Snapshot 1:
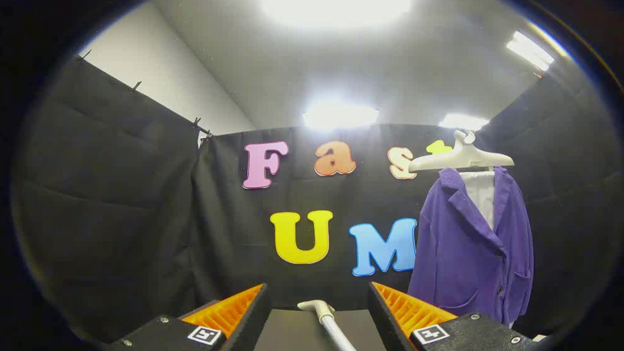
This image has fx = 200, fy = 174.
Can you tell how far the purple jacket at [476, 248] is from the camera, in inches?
Approx. 13.4 inches

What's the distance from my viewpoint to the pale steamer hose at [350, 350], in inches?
Approx. 7.9 inches

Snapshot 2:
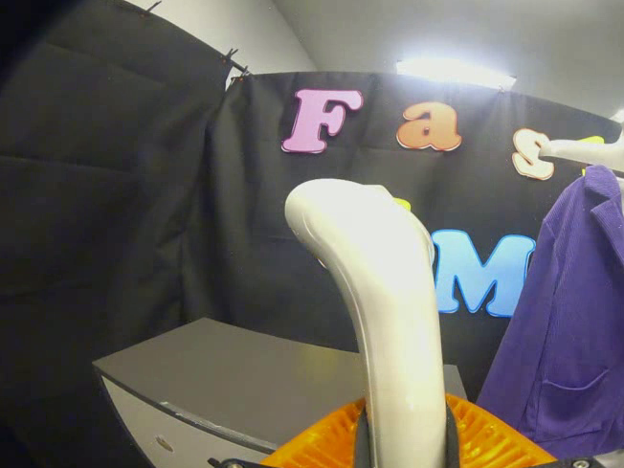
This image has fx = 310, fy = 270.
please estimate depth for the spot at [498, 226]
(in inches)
Approx. 34.6 inches

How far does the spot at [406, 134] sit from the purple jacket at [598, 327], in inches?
Approx. 36.9 inches

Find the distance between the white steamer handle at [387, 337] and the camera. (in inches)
Approx. 4.4 inches

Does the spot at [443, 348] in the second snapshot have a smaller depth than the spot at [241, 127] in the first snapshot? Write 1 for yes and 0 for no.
1

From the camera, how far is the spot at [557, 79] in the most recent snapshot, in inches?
Approx. 70.7 inches

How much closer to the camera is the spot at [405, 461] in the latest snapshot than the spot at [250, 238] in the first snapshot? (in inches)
34.9 inches

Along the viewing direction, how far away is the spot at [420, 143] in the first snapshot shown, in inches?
Approx. 44.9 inches

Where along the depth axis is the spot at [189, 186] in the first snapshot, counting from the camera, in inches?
Approx. 41.5 inches

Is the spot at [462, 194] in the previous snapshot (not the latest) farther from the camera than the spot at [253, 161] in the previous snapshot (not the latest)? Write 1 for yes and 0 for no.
0

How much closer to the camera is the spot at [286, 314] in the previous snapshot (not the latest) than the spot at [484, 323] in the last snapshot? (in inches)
16.8 inches

